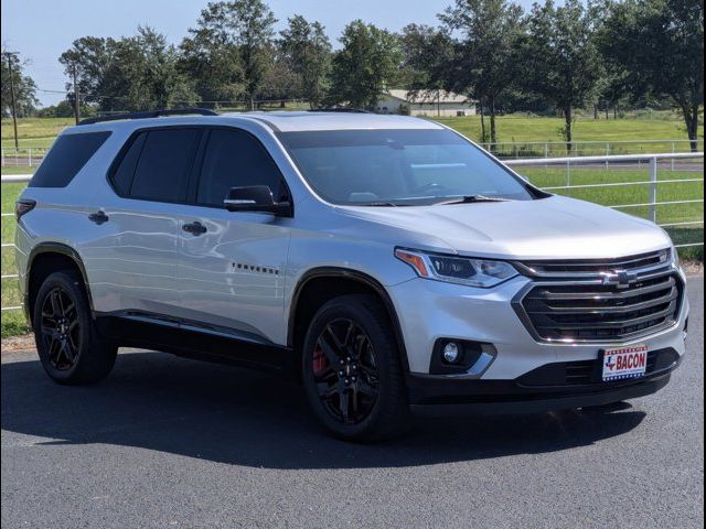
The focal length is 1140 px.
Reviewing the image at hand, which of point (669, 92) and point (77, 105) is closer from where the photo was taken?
point (77, 105)

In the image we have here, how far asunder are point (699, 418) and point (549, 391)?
1.31 meters

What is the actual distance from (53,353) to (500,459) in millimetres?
3782

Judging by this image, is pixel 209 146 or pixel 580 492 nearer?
pixel 580 492

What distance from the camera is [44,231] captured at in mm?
8227

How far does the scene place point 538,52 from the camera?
24797 millimetres

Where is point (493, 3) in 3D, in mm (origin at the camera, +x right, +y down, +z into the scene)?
(2706, -5019, 21891)

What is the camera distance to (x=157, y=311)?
24.2ft

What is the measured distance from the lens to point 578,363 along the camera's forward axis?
5.77m

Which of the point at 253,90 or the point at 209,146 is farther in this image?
the point at 253,90

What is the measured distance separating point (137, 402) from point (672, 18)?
947 inches

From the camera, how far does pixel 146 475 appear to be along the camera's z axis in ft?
18.7

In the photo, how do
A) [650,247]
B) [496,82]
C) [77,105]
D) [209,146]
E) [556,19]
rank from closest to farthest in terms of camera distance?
1. [650,247]
2. [209,146]
3. [77,105]
4. [496,82]
5. [556,19]

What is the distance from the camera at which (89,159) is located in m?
8.18

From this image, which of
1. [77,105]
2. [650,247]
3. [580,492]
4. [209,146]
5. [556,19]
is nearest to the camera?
[580,492]

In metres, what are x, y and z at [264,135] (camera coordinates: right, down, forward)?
(-0.54, -0.79, 6.95)

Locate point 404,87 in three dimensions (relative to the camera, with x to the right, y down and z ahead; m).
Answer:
(0.60, -2.06, 13.26)

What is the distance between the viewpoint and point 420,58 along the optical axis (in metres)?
15.9

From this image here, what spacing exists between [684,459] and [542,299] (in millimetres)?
1087

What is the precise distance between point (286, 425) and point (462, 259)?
1679mm

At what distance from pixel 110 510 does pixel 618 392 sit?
2.65 metres

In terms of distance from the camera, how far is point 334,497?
5.18 meters

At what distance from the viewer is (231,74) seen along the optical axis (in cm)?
1107
